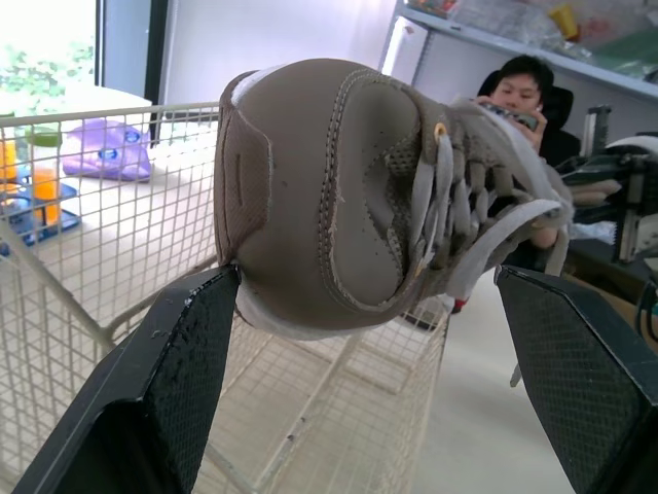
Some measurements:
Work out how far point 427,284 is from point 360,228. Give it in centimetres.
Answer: 4.3 cm
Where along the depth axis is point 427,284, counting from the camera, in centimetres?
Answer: 13.1 cm
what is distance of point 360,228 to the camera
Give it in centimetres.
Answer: 9.9 cm
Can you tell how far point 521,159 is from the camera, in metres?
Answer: 0.165 m
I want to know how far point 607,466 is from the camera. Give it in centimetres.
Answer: 6.3 cm
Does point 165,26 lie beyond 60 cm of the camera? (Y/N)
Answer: Y
